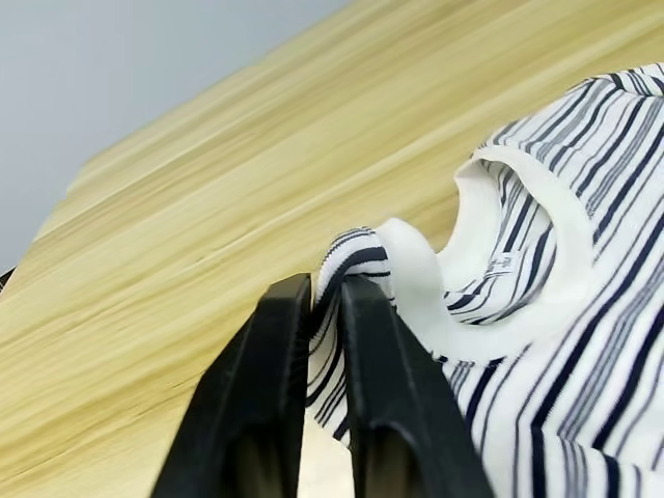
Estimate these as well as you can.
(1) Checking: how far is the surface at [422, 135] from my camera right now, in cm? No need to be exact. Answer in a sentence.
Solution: The distance between the lens and the surface at [422, 135] is 28 centimetres.
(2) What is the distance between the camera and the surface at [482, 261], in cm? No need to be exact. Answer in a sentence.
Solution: The surface at [482, 261] has a depth from the camera of 18 centimetres.
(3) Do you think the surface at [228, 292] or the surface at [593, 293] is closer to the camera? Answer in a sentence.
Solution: For the surface at [228, 292] versus the surface at [593, 293], closer to the camera is the surface at [593, 293].
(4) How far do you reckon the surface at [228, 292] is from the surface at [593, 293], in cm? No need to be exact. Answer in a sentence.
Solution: The distance separating the surface at [228, 292] and the surface at [593, 293] is roughly 23 centimetres.
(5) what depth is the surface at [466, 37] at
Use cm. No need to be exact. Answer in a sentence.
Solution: The scene depth at the surface at [466, 37] is 36 centimetres.
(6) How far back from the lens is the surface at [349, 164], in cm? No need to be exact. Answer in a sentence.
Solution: From the viewpoint of this photo, the surface at [349, 164] is 30 centimetres away.
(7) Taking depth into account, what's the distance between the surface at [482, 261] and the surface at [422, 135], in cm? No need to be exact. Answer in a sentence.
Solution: Measured in 3D, the distance from the surface at [482, 261] to the surface at [422, 135] is 15 centimetres.
